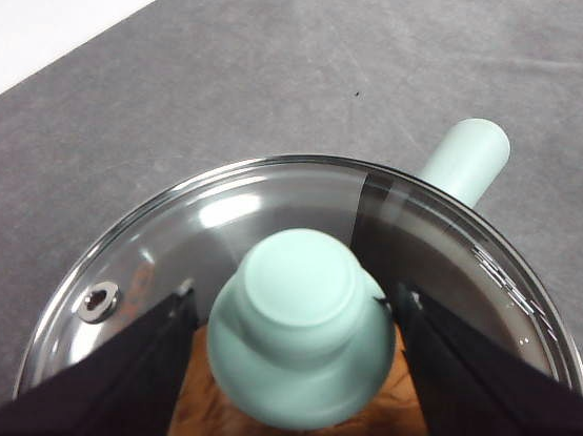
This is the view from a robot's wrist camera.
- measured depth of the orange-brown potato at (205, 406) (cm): 13
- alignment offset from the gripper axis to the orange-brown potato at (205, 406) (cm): left by 3 and down by 3
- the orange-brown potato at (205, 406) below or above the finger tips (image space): below
